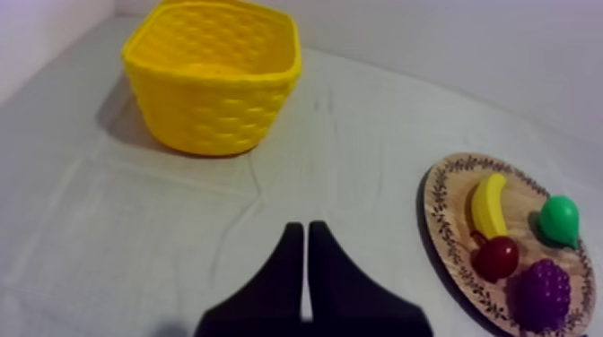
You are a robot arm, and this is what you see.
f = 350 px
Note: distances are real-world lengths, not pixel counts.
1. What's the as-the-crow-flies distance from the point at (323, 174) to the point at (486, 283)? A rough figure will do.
0.24 m
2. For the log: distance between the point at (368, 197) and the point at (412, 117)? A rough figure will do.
0.24 m
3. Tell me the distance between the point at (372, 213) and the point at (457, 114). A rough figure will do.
0.37 m
